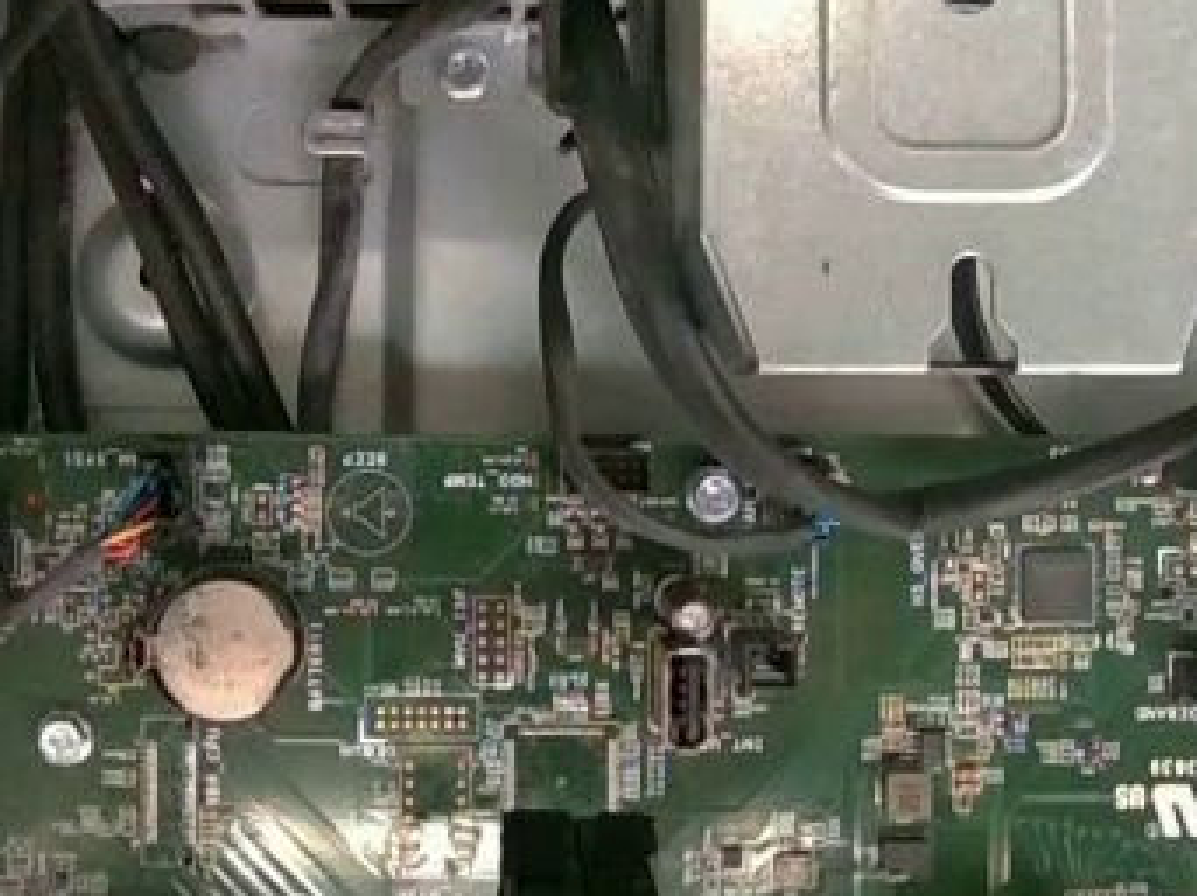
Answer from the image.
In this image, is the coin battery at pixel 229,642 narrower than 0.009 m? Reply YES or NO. NO
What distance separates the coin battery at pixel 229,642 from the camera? 196 mm or so.
